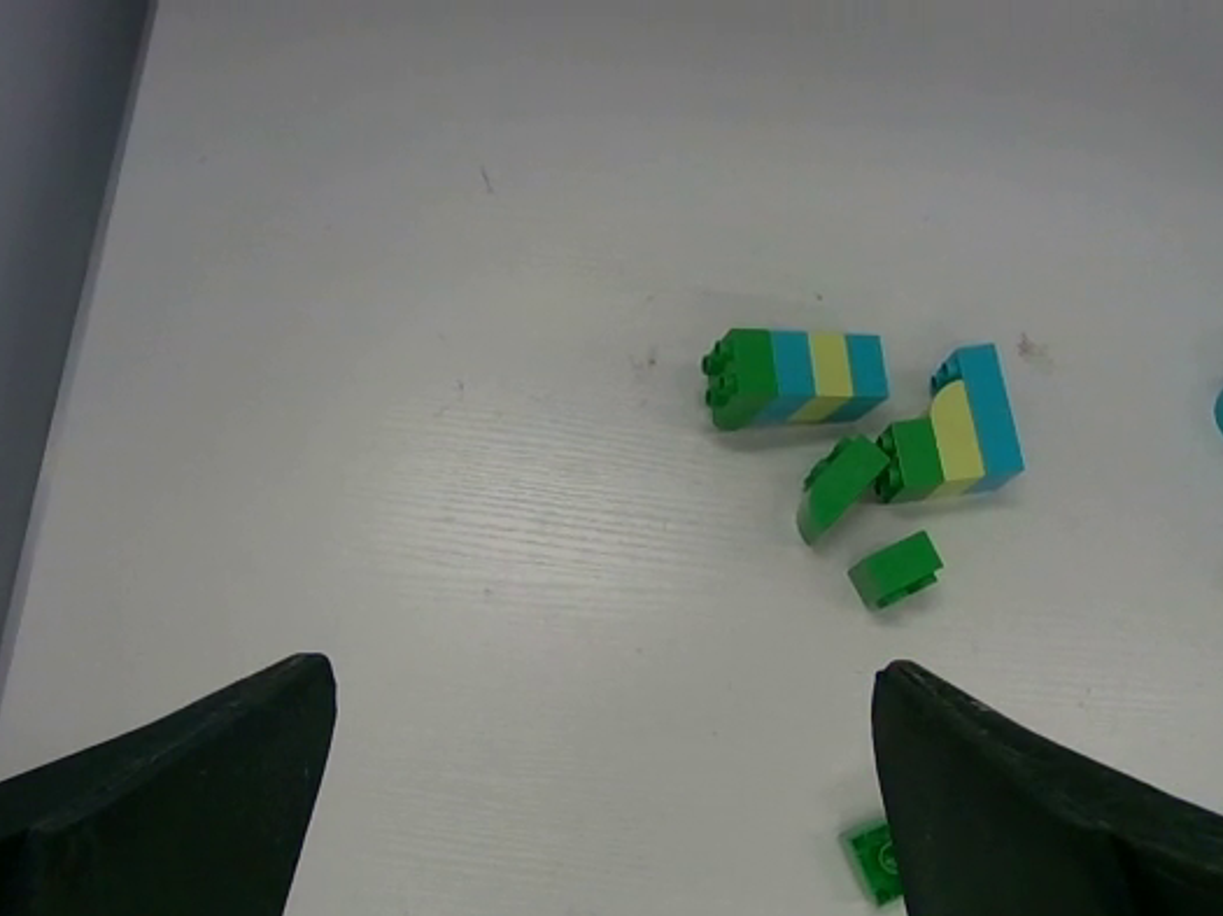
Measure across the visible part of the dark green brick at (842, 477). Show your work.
Actual size ≈ 4.9 cm
Opposite edges: (798, 522), (875, 445)
Size in the image = √((875 - 798)² + (522 - 445)²) = 109 px
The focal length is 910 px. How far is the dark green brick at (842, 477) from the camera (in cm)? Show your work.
Depth = focal length · actual size / size in the image = 910 · 4.9 / 109 = 40.9 cm
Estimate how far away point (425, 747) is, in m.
0.42
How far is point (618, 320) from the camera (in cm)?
45.9
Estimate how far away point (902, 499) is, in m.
0.44
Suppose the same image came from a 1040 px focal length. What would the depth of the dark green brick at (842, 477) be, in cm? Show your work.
Depth = focal length · actual size / size in the image = 1040 · 4.9 / 109 = 46.8 cm
